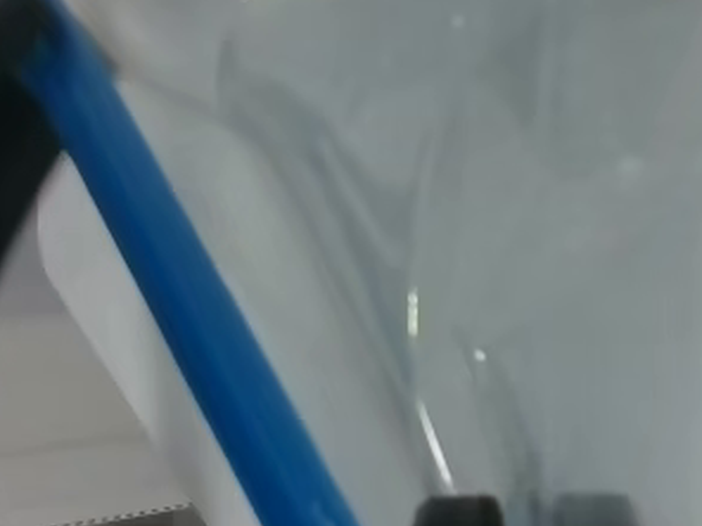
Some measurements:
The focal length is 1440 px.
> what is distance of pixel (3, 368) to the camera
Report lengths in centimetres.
It's roughly 129.8 centimetres from the lens.
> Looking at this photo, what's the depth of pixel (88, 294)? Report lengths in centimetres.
Depth: 77.5 centimetres.
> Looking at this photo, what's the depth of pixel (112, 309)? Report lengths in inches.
28.9 inches from the camera.
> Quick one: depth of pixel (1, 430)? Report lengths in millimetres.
It's about 1350 millimetres away.
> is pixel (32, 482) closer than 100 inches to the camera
Yes.
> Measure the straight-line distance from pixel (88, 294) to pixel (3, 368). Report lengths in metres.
Around 0.552 metres, point to point.
